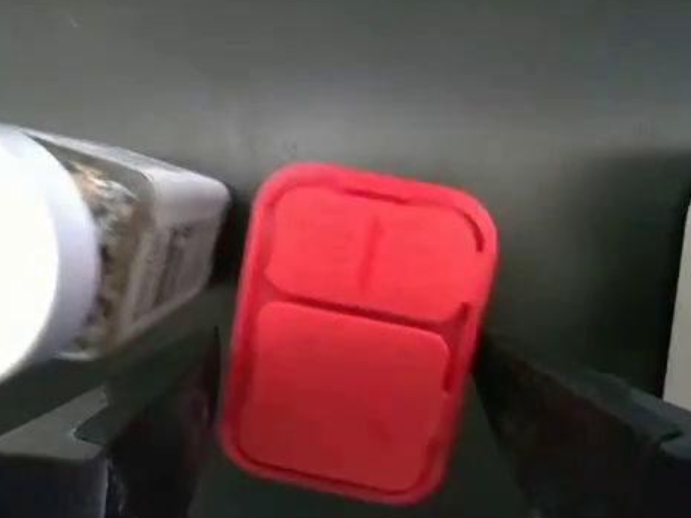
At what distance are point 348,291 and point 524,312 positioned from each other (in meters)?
0.104

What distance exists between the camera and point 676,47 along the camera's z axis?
16.8 centimetres

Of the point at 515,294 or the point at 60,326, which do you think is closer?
the point at 60,326

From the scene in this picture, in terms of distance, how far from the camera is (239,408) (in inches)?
3.84

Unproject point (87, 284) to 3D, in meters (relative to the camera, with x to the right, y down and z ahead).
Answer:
(-0.047, 0.005, 0.084)

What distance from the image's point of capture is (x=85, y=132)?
0.549 ft

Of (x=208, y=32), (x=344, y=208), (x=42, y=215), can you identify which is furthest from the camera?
(x=208, y=32)

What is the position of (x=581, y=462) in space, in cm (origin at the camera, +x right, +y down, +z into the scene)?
(3.5, 3.1, 7.5)

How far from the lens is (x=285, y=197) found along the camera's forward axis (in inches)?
3.69

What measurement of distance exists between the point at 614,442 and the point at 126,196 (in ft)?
0.307

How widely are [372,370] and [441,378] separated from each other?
1.4 cm

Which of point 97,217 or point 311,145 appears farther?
point 311,145

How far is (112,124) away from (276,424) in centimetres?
12.9

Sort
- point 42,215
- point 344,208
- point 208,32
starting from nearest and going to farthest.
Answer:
point 42,215, point 344,208, point 208,32

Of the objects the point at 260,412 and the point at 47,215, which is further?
the point at 260,412

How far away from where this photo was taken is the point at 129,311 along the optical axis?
0.346ft

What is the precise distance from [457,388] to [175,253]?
0.078 meters

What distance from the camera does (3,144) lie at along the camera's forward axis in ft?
0.235

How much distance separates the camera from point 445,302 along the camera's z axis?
9.6 centimetres

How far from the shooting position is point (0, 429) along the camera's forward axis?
0.180 meters

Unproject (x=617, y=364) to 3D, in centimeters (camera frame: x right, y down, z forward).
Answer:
(9.6, 3.8, 18.0)

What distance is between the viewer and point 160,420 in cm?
7.5

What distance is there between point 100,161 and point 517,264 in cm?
13.8
